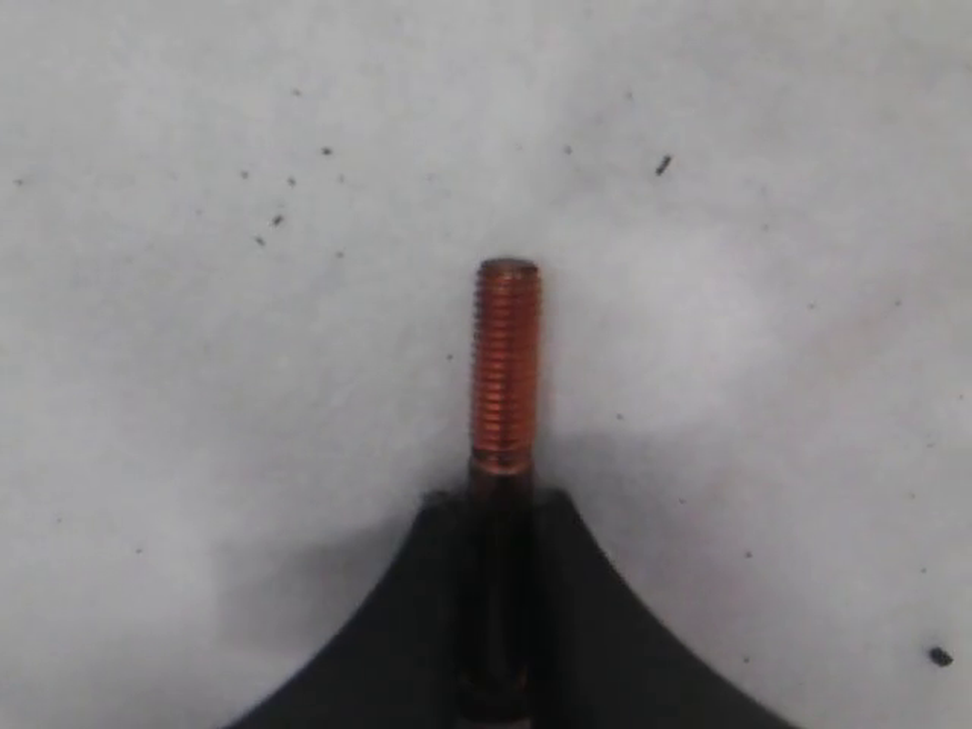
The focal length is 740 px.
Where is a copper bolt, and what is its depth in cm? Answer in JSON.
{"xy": [508, 284], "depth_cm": 10.0}
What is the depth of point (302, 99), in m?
0.102
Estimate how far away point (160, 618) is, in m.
0.132
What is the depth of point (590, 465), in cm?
12.0
